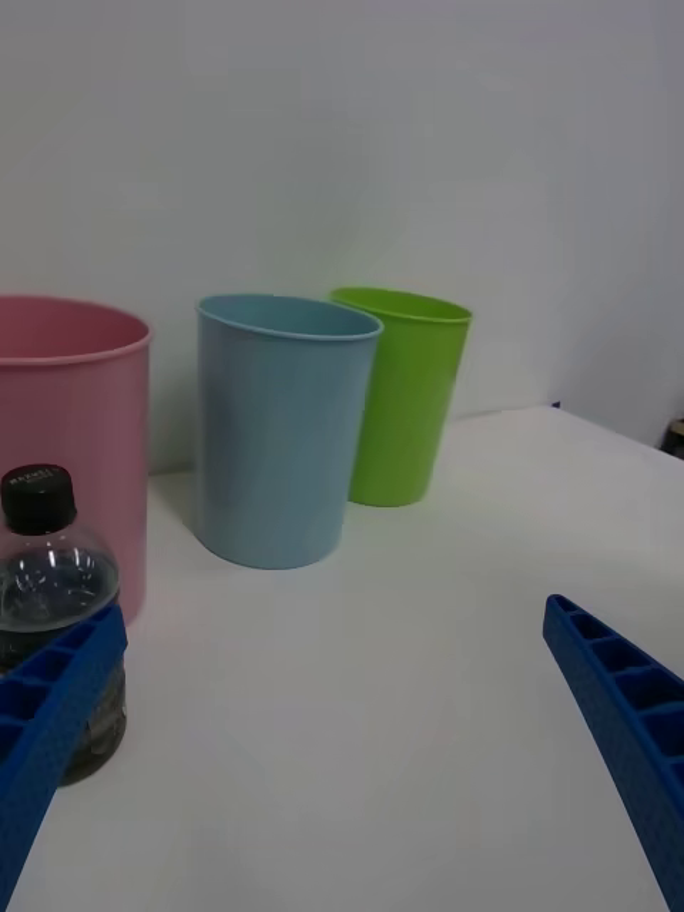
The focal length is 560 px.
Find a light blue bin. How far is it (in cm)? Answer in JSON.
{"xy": [281, 406], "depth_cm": 44.8}
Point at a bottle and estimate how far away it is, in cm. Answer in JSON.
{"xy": [49, 572], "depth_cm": 26.6}
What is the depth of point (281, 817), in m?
0.307
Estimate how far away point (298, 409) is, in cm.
45.2
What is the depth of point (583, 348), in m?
1.006
